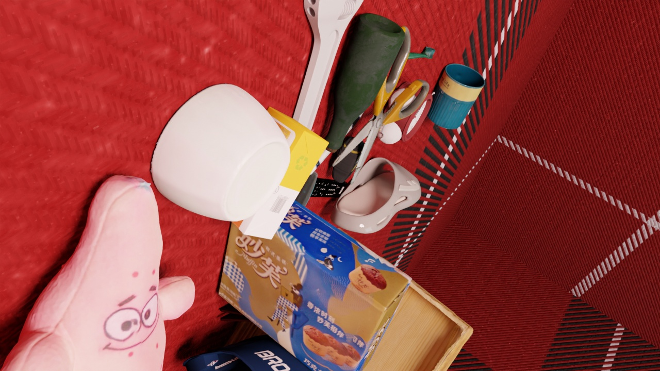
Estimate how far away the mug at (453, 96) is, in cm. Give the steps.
Opposite edges: (468, 66), (438, 126)
Physical span parallel to the image plane ≈ 13.6 cm
Apparent span = √((468 - 438)² + (126 - 66)²) = 67 px
Focal length ≈ 470 px
Distance = focal length · physical span / apparent span = 470 · 13.6 / 67 = 95.4 cm
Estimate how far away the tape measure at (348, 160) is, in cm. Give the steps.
Opposite edges: (353, 138), (335, 180)
Physical span parallel to the image plane ≈ 6.8 cm
Apparent span = √((353 - 335)² + (180 - 138)²) = 46 px
Distance = focal length · physical span / apparent span = 470 · 6.8 / 46 = 69.5 cm
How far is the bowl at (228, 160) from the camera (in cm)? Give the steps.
Opposite edges: (257, 100), (176, 204)
Physical span parallel to the image plane ≈ 11.3 cm
Apparent span = √((257 - 176)² + (204 - 100)²) = 132 px
Distance = focal length · physical span / apparent span = 470 · 11.3 / 132 = 40.2 cm
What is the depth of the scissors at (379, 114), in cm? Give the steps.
Opposite edges: (418, 53), (351, 183)
Physical span parallel to the image plane ≈ 20.6 cm
Apparent span = √((418 - 351)² + (183 - 53)²) = 146 px
Distance = focal length · physical span / apparent span = 470 · 20.6 / 146 = 66.3 cm
